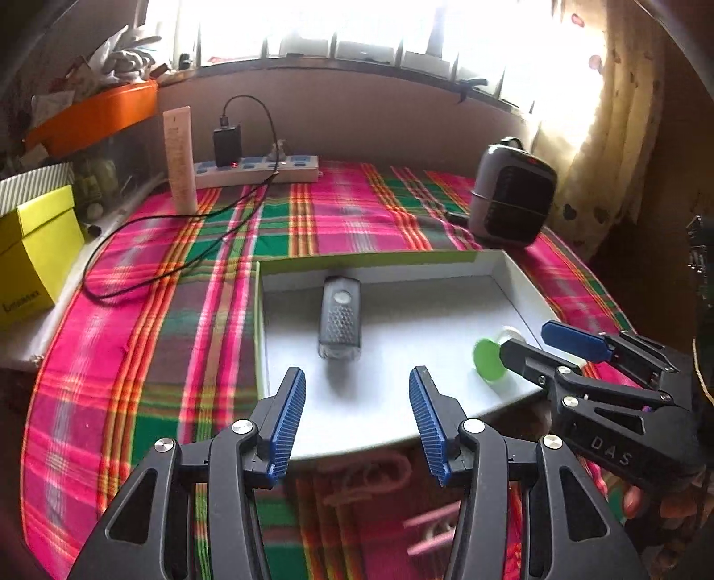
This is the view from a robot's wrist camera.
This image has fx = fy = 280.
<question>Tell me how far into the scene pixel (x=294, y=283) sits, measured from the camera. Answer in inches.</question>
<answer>8.7</answer>
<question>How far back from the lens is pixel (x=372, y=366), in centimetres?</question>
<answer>18.5</answer>
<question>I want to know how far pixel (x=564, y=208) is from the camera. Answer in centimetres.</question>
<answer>59.3</answer>
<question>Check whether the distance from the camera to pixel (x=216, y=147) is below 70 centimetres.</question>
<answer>Yes.</answer>
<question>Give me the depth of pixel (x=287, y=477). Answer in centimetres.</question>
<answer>12.8</answer>
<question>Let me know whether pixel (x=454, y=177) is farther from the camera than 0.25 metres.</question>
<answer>Yes.</answer>
